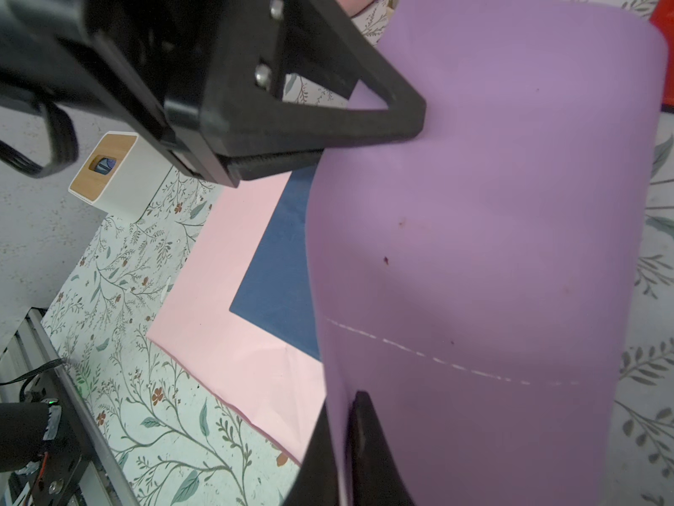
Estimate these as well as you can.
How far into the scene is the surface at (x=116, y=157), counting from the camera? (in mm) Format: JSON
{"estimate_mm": 467}
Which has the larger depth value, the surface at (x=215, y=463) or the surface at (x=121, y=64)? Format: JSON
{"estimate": "surface at (x=215, y=463)"}
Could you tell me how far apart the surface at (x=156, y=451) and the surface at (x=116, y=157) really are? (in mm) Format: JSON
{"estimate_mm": 418}
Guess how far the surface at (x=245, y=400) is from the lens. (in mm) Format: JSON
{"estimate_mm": 241}
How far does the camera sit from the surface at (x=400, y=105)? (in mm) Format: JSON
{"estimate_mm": 109}
